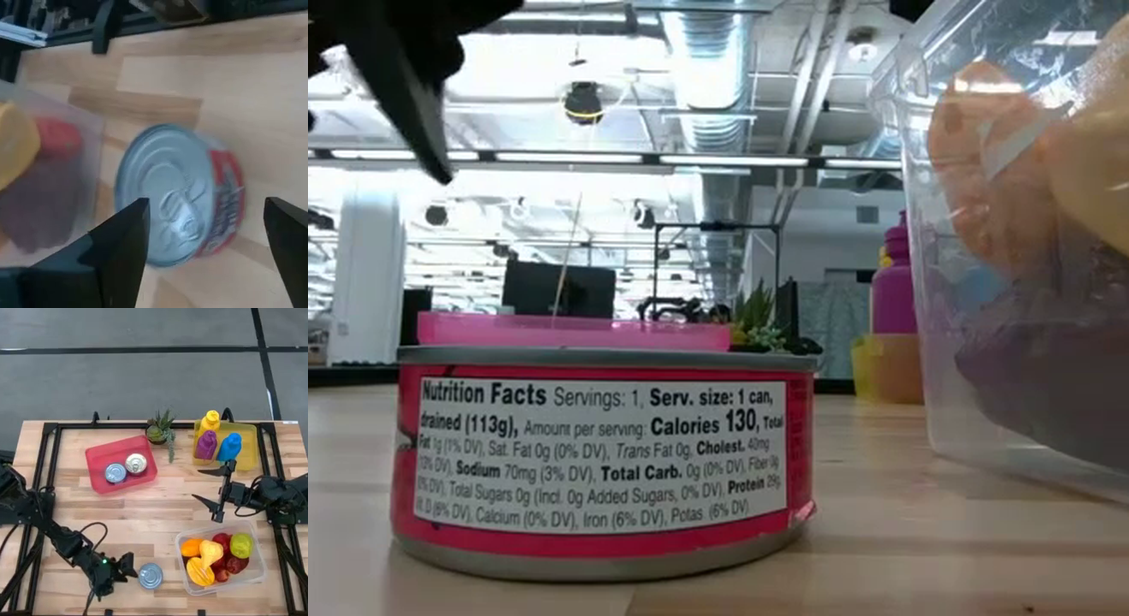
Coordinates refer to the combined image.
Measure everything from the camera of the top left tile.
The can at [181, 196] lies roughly 5.4 cm from the fingertips.
